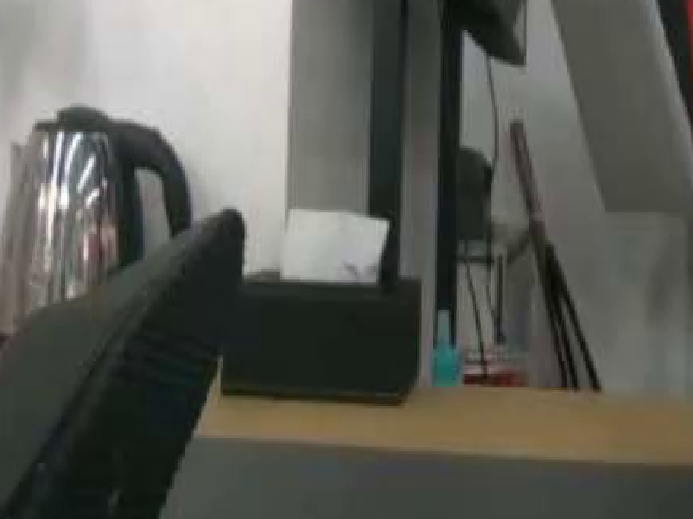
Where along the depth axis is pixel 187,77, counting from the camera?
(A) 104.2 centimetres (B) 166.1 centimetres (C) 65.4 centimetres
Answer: A
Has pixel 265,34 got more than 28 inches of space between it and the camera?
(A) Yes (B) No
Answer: A
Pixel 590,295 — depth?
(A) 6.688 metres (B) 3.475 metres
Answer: B
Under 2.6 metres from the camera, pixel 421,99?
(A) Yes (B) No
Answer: A
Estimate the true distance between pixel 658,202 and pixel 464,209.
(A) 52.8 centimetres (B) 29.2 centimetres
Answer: A
